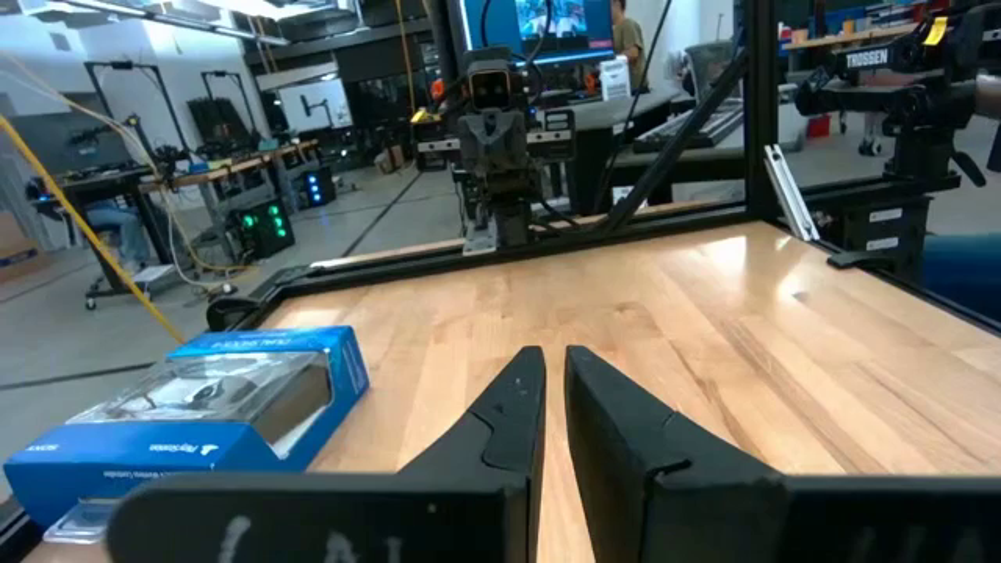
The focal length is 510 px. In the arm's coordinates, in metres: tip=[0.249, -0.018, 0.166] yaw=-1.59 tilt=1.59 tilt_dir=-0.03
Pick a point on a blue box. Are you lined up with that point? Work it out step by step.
Blue box: pixel (204, 416)
Going straight down, the gripper lands: below the picture
Error right in the picture ≈ -0.242 m
Error up in the picture ≈ 0.204 m
Picture right, in the arm's axes = (cos(yaw), sin(yaw)) = (cos(-1.59), sin(-1.59)) = (-0.019, -1.000)
Picture up, in the arm's axes = (-sin(yaw), cos(yaw)) = (1.000, -0.019)
Move = error right · picture right + error up · picture up = -0.242 · (-0.019, -1.000) + 0.204 · (1.000, -0.019) = (0.209, 0.238) m
Target = tip + move = (0.249, -0.018) + (0.209, 0.238) = (0.458, 0.220) m
Distance to move = √(0.209² + 0.238²) = 0.317 m
Lined up (within 0.02 m)? 0.317 ≥ 0.02, so no
